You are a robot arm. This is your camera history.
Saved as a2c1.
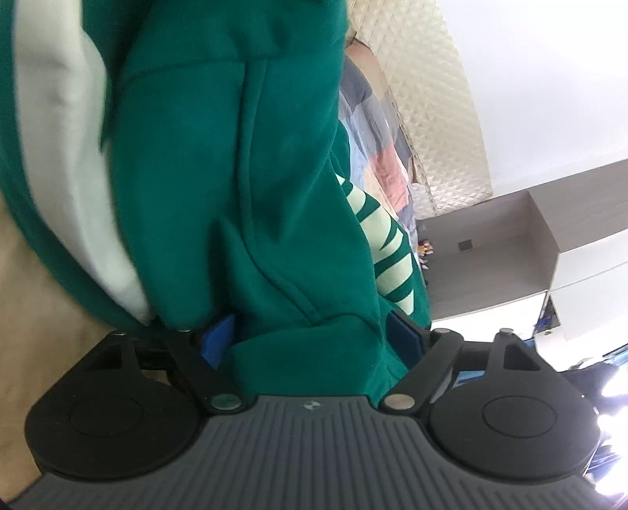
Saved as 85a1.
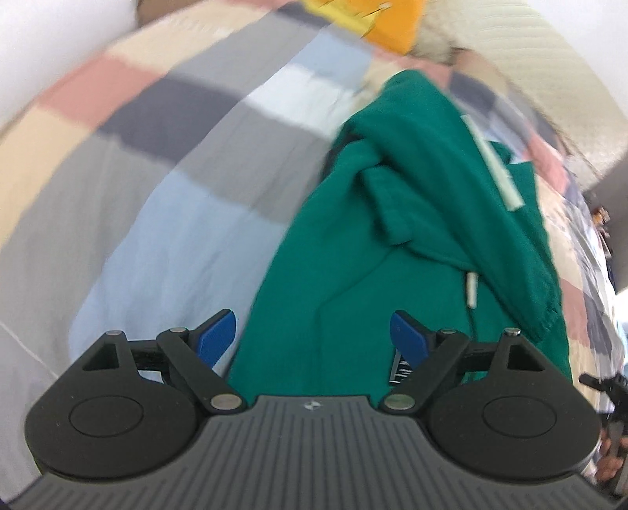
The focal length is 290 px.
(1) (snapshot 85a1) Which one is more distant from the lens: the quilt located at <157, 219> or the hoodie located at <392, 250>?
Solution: hoodie
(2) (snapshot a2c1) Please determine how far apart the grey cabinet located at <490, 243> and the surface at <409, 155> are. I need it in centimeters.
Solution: 94.9
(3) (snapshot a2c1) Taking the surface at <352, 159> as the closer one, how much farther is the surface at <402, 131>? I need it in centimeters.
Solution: 38.5
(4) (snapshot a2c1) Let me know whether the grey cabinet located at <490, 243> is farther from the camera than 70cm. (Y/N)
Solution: Y
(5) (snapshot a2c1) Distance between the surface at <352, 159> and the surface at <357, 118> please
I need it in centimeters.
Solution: 15.2
